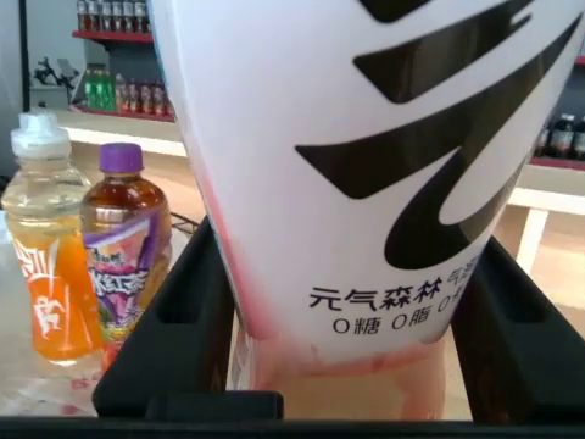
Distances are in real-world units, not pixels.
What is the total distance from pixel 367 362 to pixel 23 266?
367 mm

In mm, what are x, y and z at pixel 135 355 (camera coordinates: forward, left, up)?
(73, 28, -25)

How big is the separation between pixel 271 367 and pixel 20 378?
39.4 centimetres

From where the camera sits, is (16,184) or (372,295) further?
(16,184)

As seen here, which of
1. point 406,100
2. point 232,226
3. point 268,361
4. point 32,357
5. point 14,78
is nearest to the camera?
point 406,100

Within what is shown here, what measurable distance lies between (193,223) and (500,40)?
0.685 metres

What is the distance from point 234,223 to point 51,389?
398 mm

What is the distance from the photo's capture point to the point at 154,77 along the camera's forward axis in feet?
7.784

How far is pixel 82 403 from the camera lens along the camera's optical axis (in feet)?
1.172

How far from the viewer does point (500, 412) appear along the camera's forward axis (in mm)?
75

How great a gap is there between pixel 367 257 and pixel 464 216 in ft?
0.055

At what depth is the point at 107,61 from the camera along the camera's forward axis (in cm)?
244.6

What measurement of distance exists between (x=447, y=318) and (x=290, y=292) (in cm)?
4.0

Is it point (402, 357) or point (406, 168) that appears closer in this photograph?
point (406, 168)

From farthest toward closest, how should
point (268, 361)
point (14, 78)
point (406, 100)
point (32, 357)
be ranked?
point (14, 78), point (32, 357), point (268, 361), point (406, 100)

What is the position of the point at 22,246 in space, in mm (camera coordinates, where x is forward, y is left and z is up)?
(344, 228, -23)

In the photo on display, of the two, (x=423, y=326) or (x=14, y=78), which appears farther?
(x=14, y=78)

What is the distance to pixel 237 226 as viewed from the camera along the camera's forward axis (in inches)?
2.64

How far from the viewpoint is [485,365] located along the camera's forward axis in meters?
0.082

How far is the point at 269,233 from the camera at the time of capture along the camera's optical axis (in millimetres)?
64

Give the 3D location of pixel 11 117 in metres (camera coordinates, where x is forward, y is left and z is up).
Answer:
(0.616, 0.424, 0.154)

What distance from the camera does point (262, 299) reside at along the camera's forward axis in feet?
0.254

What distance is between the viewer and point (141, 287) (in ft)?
1.060
